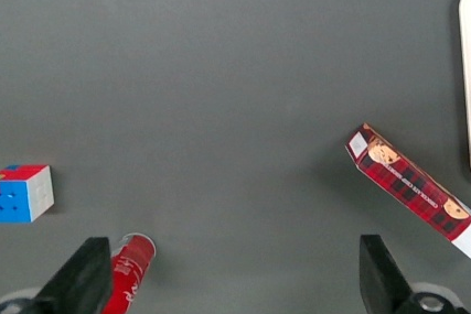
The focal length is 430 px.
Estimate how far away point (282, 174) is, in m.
0.56
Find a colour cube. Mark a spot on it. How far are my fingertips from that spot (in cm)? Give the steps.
Where the fingertips would meet: at (231, 237), depth ≈ 16.3 cm
Colour cube: at (19, 194), depth ≈ 52.1 cm
Ahead = object depth - fingertip depth = 52.1 - 16.3 = 35.8 cm
Right of the fingertips ≈ -28.7 cm
Down from the fingertips ≈ 6.3 cm
Total distance = √(ahead² + right² + down²) = √(35.8² + (-28.7)² + 6.3²) = 46.3 cm
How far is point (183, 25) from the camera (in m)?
0.53
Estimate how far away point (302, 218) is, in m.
0.57
